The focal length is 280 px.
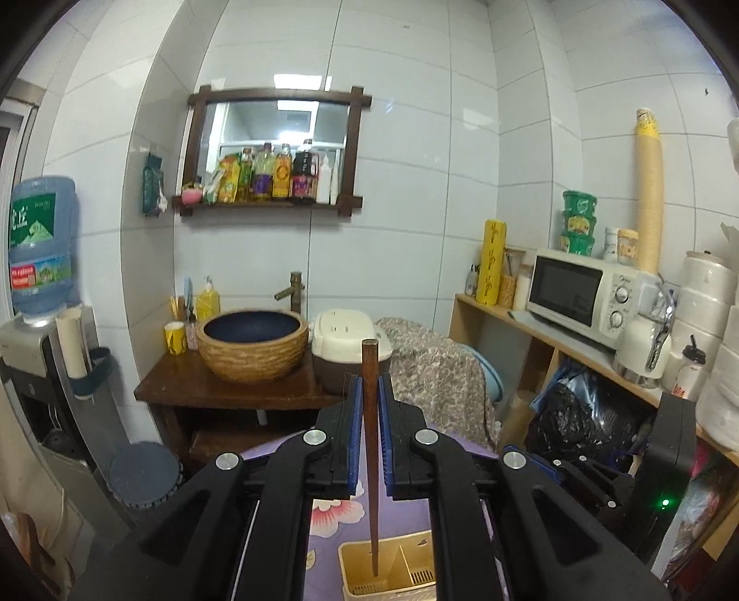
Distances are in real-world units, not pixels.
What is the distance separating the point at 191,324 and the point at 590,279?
138.6 centimetres

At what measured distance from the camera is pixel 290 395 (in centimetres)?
76.0

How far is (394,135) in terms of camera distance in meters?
1.052

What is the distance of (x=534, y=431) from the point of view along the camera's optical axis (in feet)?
2.397

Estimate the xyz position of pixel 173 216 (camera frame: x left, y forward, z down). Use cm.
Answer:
(80.6, 91.2, -38.4)

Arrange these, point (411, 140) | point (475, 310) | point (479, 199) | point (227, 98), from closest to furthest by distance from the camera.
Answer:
point (227, 98), point (411, 140), point (479, 199), point (475, 310)

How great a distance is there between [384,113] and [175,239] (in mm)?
1033

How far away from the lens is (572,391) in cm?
64.4

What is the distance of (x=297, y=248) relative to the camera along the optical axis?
1093 millimetres

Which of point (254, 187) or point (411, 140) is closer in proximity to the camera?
point (254, 187)

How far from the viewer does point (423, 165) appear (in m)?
1.120

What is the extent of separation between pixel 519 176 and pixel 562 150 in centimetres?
25.6

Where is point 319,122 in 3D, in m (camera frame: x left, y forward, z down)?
(0.209, 0.970, -0.771)

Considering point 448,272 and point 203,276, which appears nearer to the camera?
point 203,276

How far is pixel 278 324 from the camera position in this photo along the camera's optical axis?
1005mm

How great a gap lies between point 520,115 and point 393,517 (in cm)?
156.2

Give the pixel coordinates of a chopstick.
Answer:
[370,462]

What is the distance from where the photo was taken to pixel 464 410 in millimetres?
897
